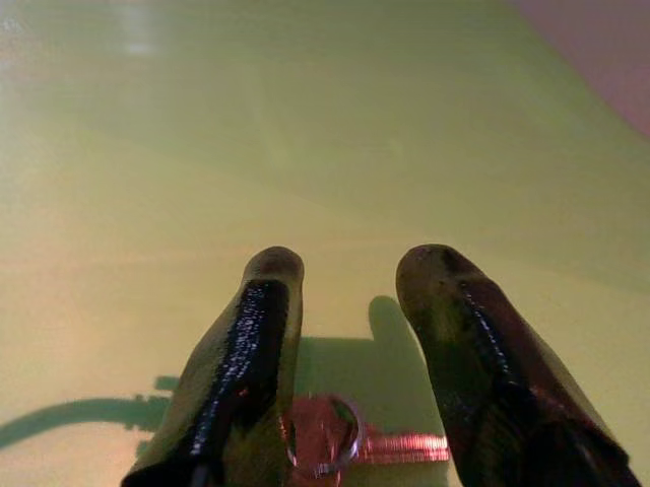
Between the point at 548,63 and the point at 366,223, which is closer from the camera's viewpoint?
the point at 366,223

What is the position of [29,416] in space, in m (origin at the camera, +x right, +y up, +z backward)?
(-0.076, -0.046, -0.105)

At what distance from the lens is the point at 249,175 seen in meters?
0.180

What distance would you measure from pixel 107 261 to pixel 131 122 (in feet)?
0.255

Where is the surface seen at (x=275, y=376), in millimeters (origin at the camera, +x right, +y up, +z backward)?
(-7, -22, -63)

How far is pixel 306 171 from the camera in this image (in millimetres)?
189

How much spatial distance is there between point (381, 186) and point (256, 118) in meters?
0.072

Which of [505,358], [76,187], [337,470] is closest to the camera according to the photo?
[505,358]

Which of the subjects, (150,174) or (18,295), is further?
(150,174)

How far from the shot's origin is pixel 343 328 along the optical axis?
0.428 feet

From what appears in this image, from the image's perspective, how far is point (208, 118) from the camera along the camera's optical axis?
0.199 metres

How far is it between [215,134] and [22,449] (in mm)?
138

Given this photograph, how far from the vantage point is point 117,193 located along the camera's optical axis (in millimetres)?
159

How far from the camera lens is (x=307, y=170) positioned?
19.0 centimetres

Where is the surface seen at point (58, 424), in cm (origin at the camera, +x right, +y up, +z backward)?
(-6.9, -4.9, -10.5)

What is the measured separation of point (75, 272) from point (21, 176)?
5.2 cm

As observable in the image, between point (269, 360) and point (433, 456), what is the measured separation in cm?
5.8

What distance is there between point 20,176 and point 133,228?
4.9 centimetres

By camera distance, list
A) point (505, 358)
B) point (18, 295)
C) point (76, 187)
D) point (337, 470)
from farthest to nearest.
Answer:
point (76, 187) > point (18, 295) > point (337, 470) > point (505, 358)

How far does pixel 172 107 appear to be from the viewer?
0.199 metres

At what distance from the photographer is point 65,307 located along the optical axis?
0.412ft

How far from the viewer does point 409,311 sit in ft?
0.331

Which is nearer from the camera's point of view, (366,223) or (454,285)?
(454,285)
